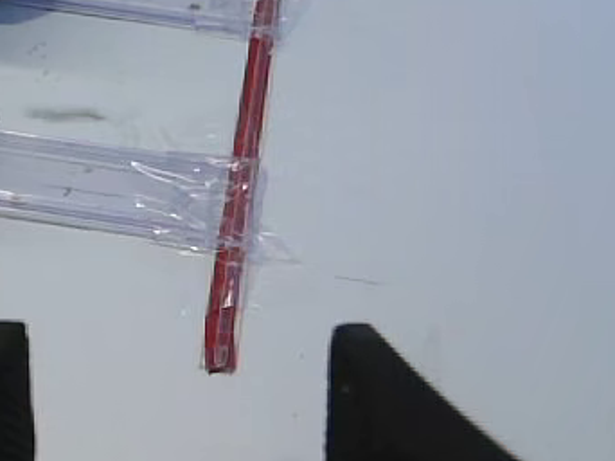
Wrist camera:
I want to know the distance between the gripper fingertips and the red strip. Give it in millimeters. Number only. 193
